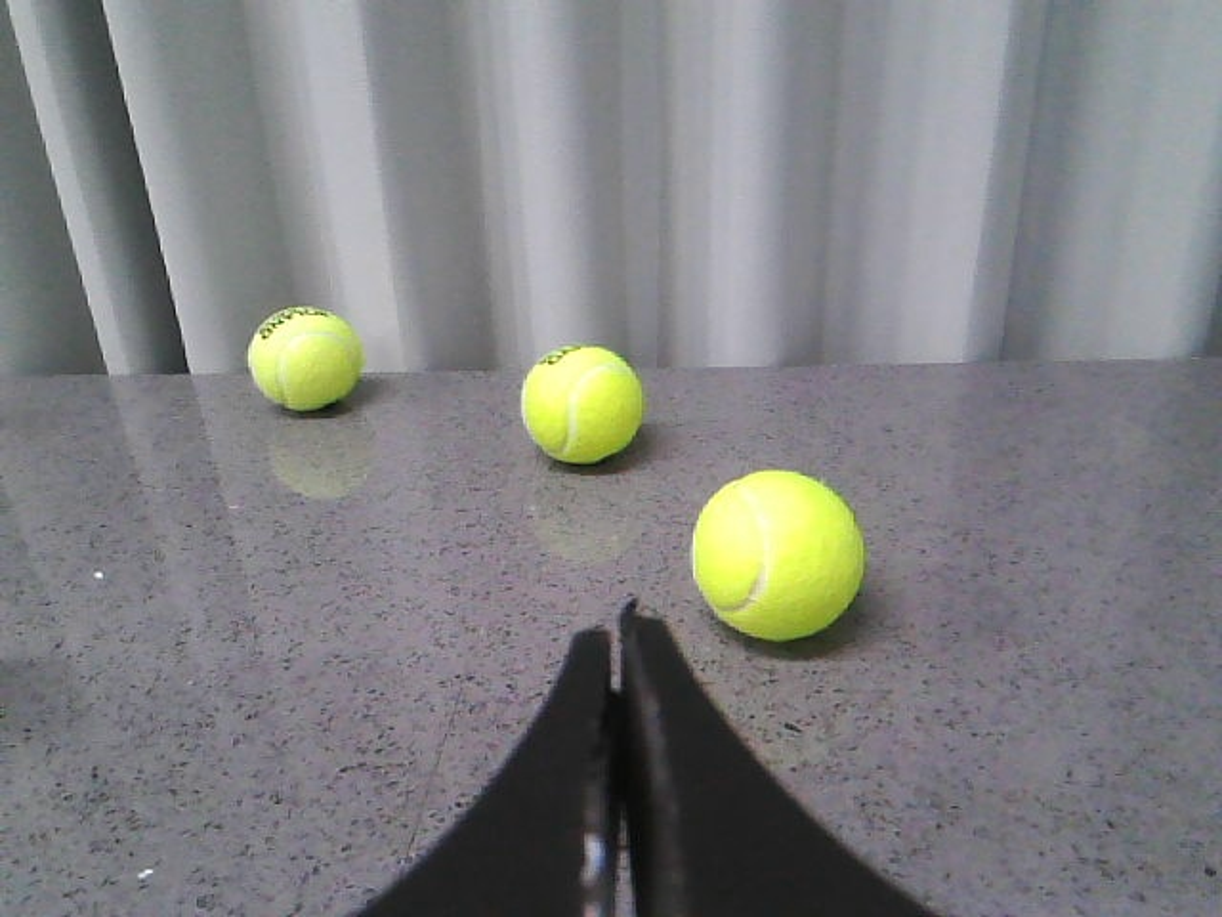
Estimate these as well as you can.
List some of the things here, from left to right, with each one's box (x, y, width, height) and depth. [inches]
1. yellow tennis ball: [246, 306, 117, 105], 23.1 in
2. yellow tennis ball: [521, 346, 124, 118], 19.7 in
3. yellow tennis ball: [693, 470, 174, 172], 13.8 in

